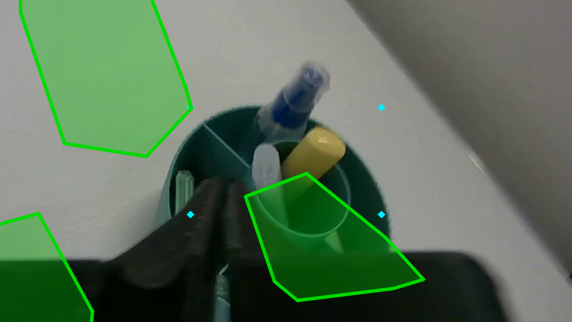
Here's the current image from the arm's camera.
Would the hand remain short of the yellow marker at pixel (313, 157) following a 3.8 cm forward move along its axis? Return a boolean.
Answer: True
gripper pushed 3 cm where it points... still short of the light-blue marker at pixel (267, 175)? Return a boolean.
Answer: True
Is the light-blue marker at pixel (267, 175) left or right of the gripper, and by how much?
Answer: 2.0 cm right.
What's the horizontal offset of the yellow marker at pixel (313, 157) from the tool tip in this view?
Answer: 4.7 cm right.
